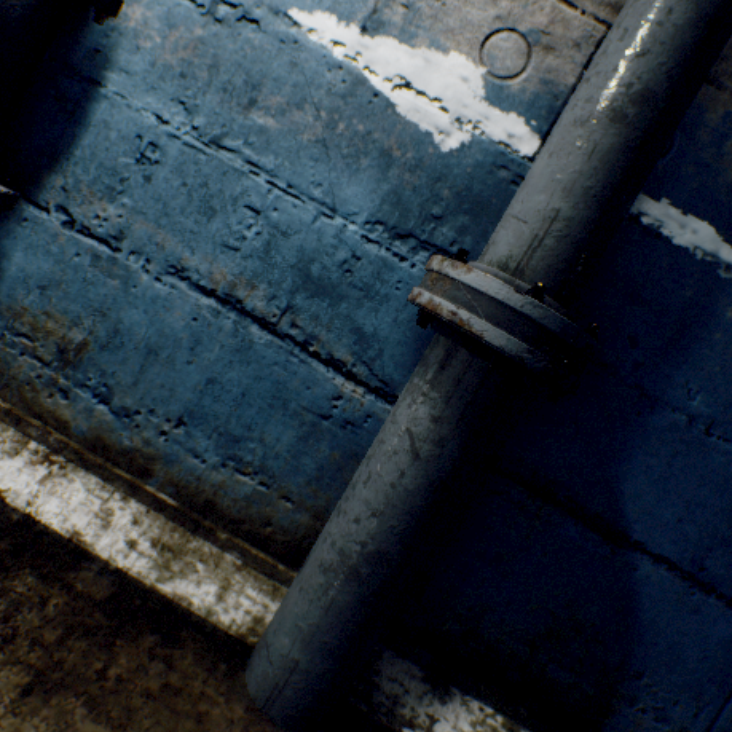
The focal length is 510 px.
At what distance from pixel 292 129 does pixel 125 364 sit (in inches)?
26.2

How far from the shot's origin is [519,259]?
935mm

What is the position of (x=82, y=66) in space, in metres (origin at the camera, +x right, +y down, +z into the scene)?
(-0.65, -0.70, 1.19)

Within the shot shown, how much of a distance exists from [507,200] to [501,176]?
0.18ft

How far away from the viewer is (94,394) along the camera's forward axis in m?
1.26

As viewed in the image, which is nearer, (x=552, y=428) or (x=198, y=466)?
(x=552, y=428)

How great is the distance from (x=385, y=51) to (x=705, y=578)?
1.40m

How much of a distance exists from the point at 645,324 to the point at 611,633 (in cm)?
71

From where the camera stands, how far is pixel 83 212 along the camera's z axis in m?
1.22

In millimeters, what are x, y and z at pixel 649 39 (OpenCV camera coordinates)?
(529, -610, 865)

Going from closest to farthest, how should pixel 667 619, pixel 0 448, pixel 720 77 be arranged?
pixel 720 77 < pixel 667 619 < pixel 0 448

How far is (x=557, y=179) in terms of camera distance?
36.2 inches

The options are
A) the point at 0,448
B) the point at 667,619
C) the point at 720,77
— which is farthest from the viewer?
the point at 0,448

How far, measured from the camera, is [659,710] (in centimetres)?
117

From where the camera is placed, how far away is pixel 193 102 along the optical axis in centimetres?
117

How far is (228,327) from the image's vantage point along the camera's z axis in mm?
1207

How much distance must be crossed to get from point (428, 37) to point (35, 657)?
1.42 m

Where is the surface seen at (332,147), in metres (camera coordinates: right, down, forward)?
(-0.07, -0.50, 1.14)

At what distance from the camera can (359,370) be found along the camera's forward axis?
1.18 m

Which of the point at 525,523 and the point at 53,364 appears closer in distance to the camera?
the point at 525,523

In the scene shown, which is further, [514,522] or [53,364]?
[53,364]

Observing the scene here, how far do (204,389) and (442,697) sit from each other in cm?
88

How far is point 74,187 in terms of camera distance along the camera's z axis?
122cm
